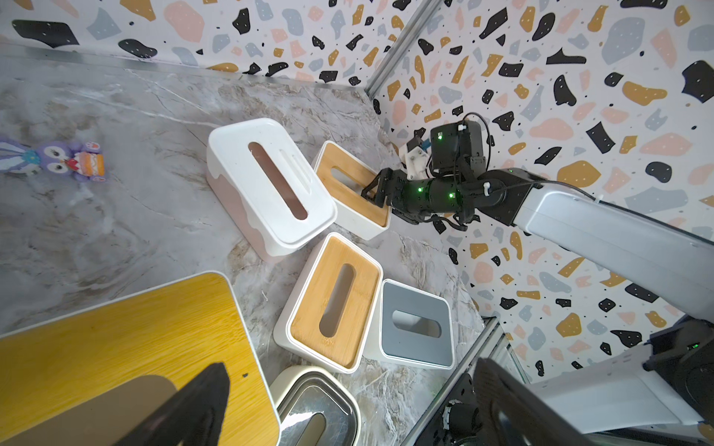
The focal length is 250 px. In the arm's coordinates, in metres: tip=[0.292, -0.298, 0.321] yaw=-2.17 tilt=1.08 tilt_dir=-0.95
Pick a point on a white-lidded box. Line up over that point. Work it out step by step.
White-lidded box: pixel (271, 192)
Where the gripper would land: (264, 377)
Error right in the image ≈ 0.000 m
Error up in the image ≈ 0.215 m
Image right, in the arm's axes = (cos(yaw), sin(yaw)) = (cos(-2.17), sin(-2.17)) = (-0.564, -0.826)
Image up, in the arm's axes = (-sin(yaw), cos(yaw)) = (0.826, -0.564)
Move = error right × image right + error up × image up = 0.000 × (-0.564, -0.826) + 0.215 × (0.826, -0.564) = (0.178, -0.121) m
New position = tip + move = (0.292, -0.298) + (0.178, -0.121) = (0.470, -0.419) m
Length of the move = √(0.178² + (-0.121)²) = 0.215 m
Lined up before moving (within 0.02 m)? 0.215 ≥ 0.02, so no
